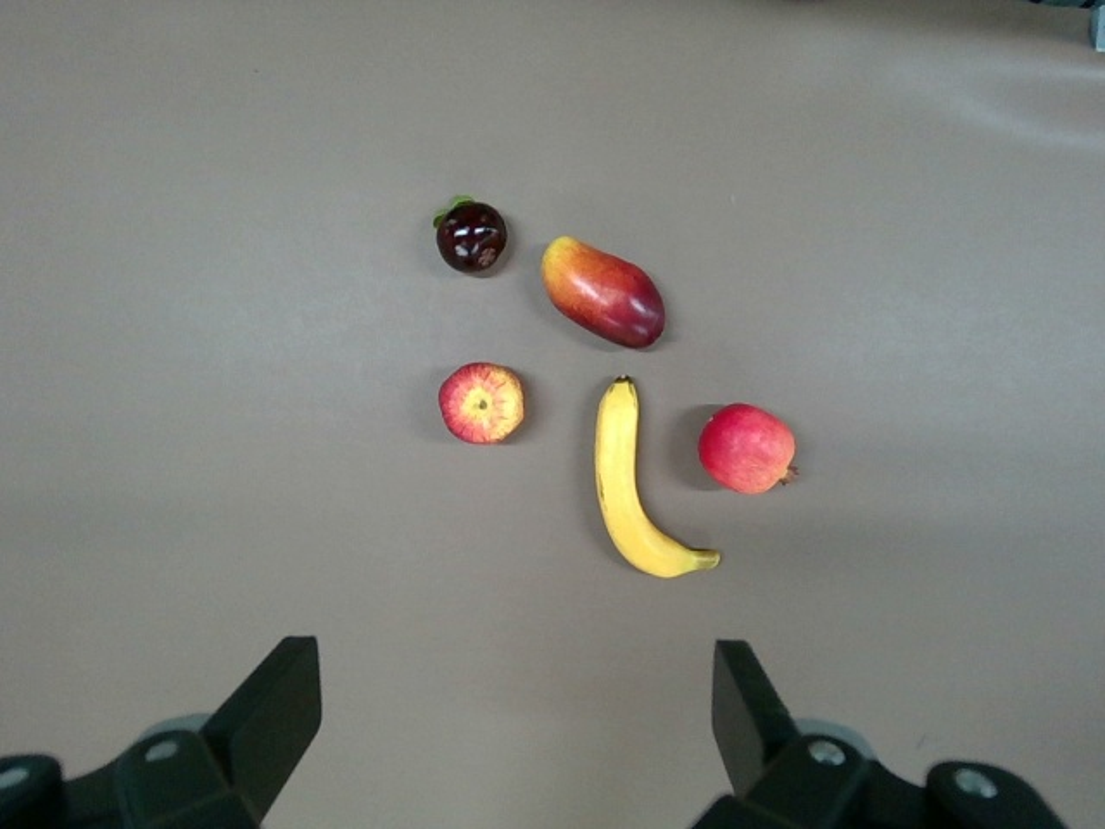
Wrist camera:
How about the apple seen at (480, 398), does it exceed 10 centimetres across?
No.
